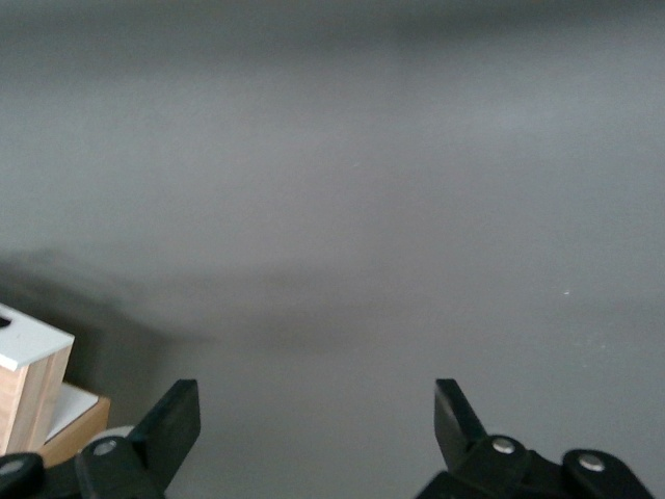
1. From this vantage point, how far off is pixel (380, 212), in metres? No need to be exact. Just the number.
0.51
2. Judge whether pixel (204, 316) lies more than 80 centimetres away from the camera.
no
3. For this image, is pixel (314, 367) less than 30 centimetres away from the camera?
no
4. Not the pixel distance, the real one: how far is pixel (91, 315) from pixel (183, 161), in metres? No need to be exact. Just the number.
0.29
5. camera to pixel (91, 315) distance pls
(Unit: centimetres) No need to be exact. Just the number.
62
